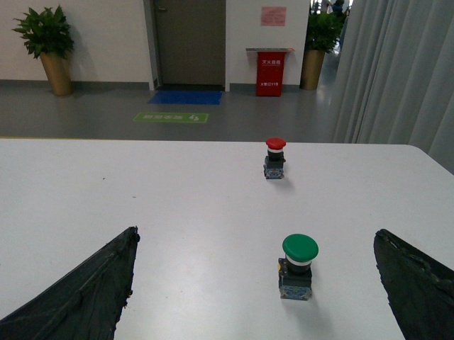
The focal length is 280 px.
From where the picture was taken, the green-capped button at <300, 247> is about 29 cm away.
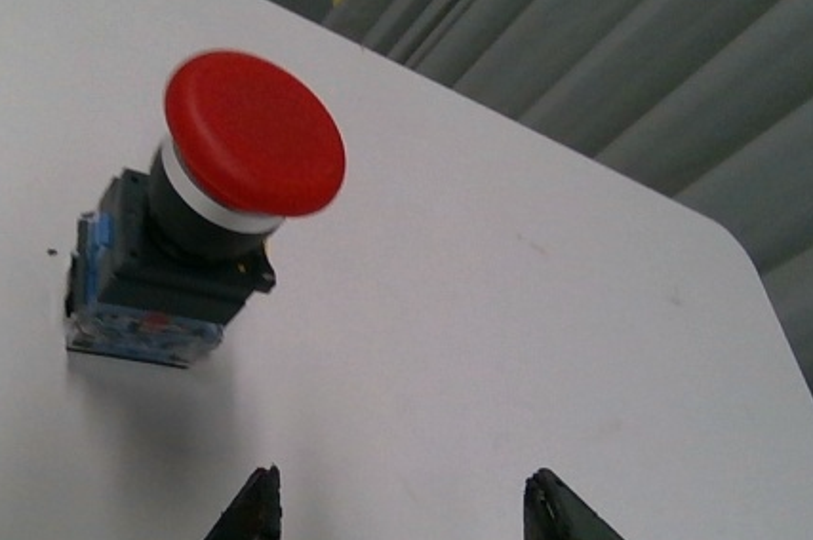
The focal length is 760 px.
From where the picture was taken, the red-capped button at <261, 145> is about 14 cm away.
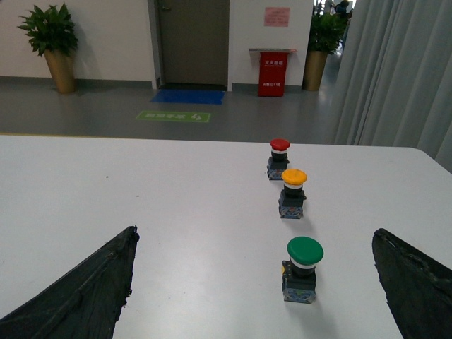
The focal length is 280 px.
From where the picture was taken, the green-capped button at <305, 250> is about 29 cm away.
